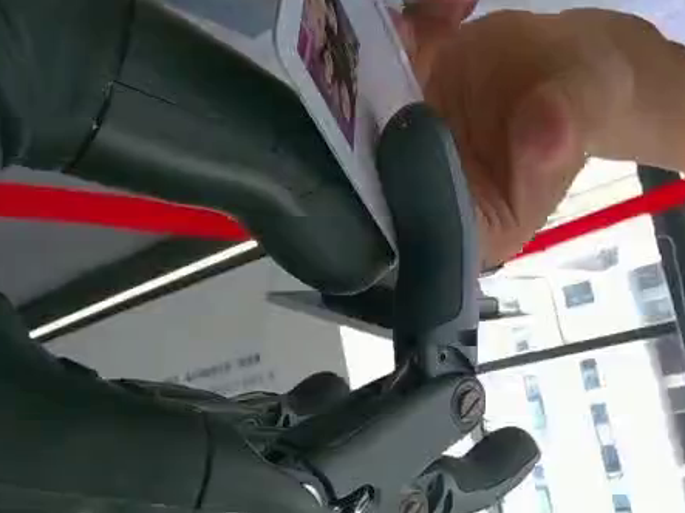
### Work out how far the point at x=619, y=468 is from the camera's viewpoint. (in m) Just the number.
3.34

### The point at x=511, y=373 — depth? (in m) Just the number.
3.75

### Need depth of the point at x=631, y=184 from the camera. (in m) Just the number.
3.40

### Need depth of the point at x=656, y=317 from the camera. (in m) Just the number.
3.31

### Depth estimate for the point at x=541, y=388, please. (in m) Just the number.
3.64

### Depth comparison between the point at x=156, y=356 and the point at x=684, y=322: which is farther?
point at x=156, y=356

